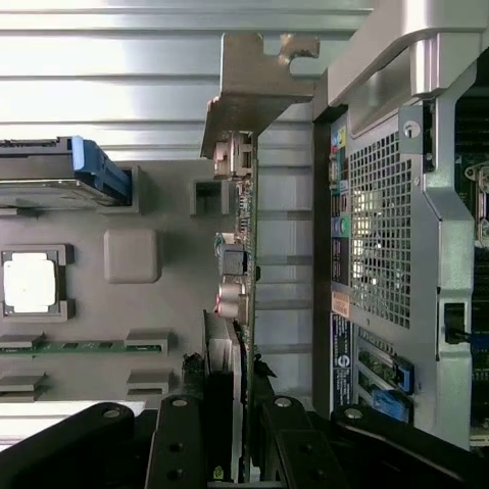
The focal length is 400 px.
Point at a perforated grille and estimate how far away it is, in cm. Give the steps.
Location: (380, 178)
Endpoints: (380, 140), (380, 315)
Size in pixels = 315 - 140 = 175 px
True size ≈ 11.0 cm
Distance = focal length · true size / size in pixels = 400 · 11.0 / 175 = 25.1 cm
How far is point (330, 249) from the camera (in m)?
0.34
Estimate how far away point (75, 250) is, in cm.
34.7
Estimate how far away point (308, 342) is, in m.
0.36
